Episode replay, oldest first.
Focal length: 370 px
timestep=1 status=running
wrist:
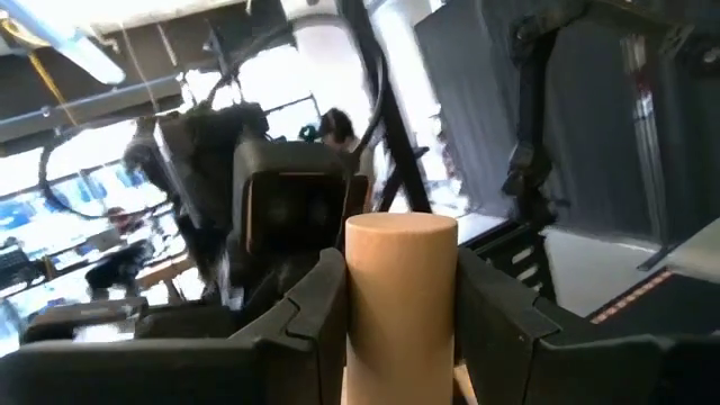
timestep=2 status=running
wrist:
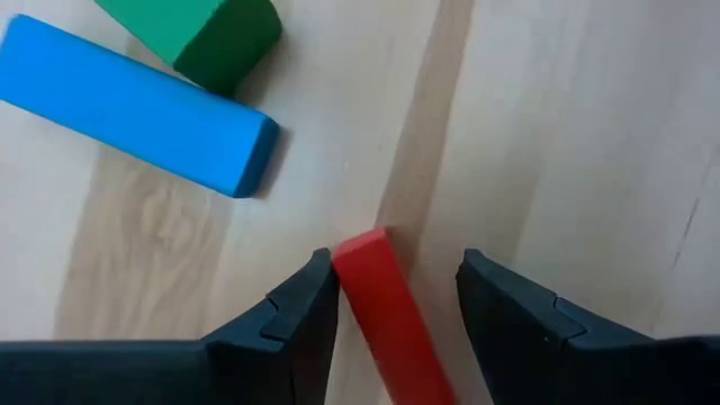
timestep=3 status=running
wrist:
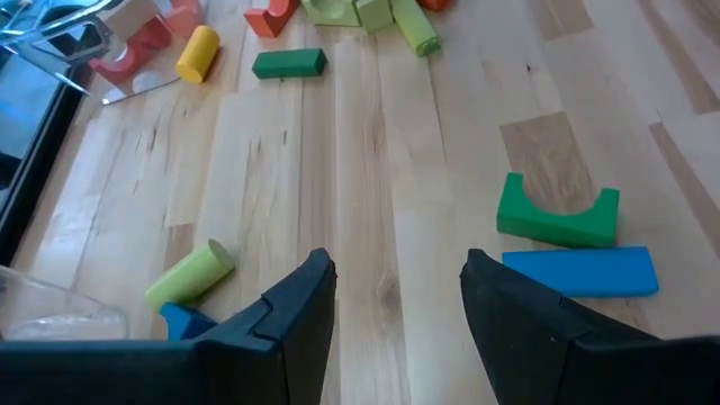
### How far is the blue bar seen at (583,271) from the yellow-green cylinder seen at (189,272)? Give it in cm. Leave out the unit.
25.9

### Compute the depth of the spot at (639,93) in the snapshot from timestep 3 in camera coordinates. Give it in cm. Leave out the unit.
25.2

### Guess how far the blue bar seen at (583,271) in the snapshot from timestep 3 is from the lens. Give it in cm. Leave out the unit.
20.0

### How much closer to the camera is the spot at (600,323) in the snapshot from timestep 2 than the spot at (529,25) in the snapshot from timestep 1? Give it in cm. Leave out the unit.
64.3

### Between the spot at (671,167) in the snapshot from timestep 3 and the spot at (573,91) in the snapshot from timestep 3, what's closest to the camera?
spot at (671,167) in the snapshot from timestep 3

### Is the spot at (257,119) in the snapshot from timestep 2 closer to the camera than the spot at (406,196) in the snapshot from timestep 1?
yes

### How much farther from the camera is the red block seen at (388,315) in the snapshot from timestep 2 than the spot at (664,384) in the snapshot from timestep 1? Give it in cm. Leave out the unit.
5.7

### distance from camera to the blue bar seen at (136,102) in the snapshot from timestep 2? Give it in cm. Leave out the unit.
9.6

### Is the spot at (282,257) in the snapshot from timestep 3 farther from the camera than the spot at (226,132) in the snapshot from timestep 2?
yes

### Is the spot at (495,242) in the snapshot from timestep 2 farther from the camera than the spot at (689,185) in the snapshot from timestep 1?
no

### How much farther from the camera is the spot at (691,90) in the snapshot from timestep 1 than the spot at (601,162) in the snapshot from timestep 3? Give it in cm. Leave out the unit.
127.2

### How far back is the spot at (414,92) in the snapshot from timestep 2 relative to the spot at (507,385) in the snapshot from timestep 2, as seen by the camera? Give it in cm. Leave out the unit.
3.5

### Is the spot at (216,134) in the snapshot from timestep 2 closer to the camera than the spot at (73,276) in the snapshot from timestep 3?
yes

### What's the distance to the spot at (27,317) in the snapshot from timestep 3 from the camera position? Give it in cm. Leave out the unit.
33.0

